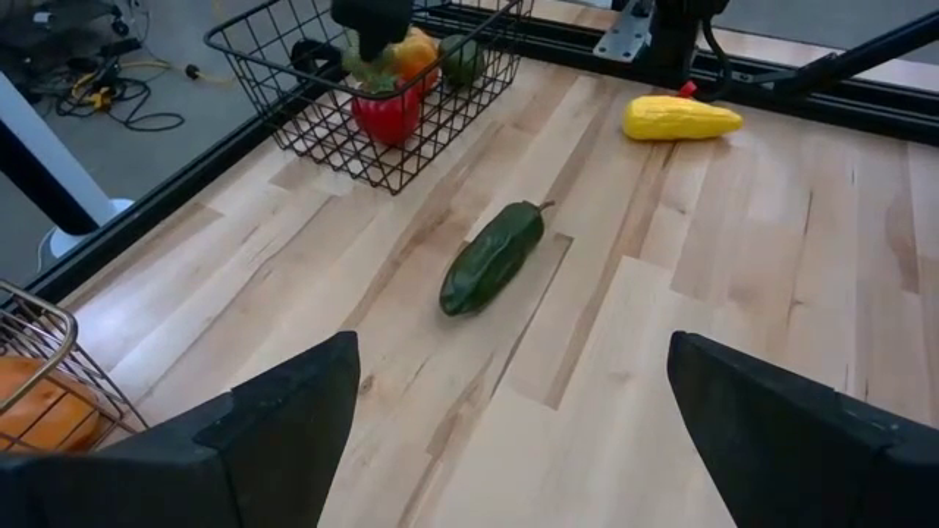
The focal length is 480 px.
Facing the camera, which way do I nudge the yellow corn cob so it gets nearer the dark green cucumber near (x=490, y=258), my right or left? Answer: Right.
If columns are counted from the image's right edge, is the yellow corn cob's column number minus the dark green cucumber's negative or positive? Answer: Negative.
